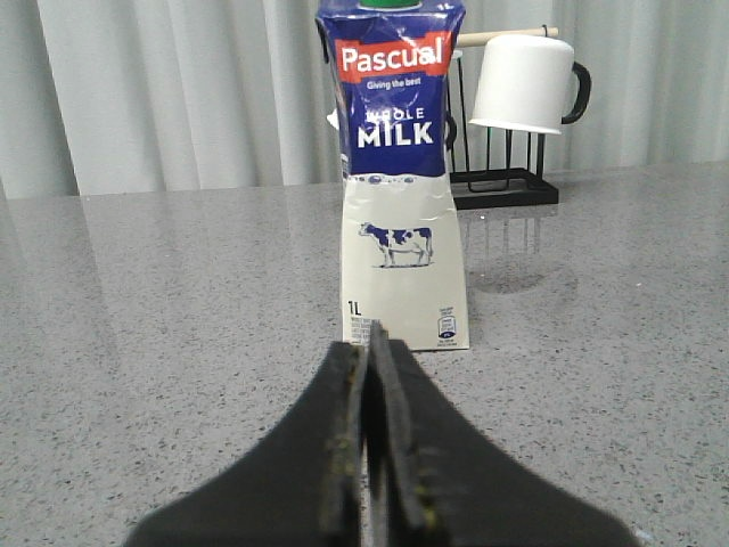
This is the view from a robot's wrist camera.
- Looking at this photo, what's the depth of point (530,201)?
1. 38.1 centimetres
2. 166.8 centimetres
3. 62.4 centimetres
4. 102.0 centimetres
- 3
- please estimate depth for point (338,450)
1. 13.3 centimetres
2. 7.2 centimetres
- 2
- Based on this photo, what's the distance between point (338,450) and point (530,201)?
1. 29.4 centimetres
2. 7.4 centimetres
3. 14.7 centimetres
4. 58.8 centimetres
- 4
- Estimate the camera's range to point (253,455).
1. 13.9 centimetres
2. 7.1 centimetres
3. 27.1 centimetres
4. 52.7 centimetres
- 2
